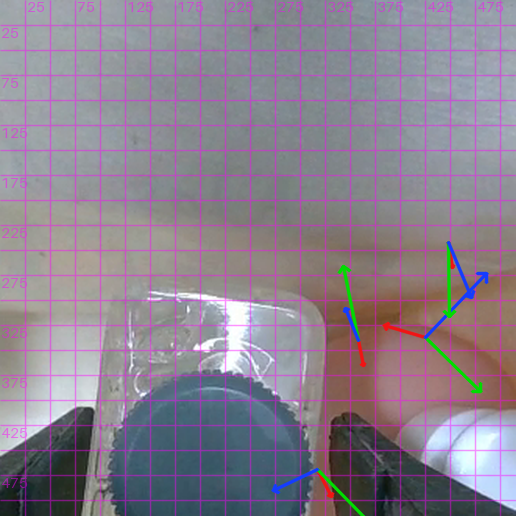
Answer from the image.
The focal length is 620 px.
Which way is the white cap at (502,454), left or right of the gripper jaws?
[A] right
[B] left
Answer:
A
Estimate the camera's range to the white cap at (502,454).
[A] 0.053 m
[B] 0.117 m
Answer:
B
